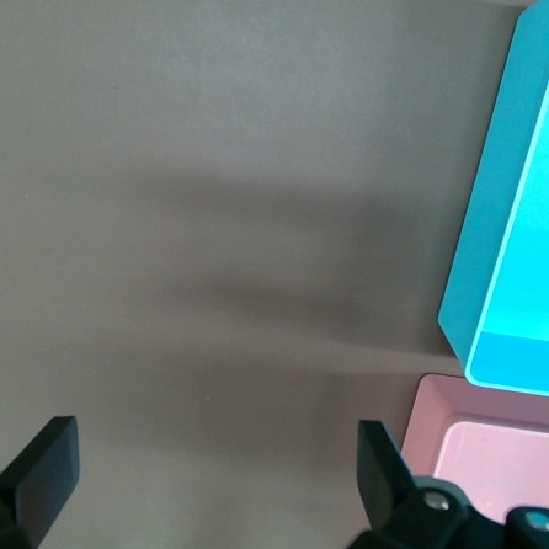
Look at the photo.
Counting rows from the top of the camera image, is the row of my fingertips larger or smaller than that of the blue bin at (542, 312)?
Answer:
larger
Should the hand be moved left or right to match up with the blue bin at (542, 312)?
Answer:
right
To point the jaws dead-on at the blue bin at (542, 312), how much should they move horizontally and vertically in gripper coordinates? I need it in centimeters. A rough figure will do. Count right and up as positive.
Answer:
[31, -3]
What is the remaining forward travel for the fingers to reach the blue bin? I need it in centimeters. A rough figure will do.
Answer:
31
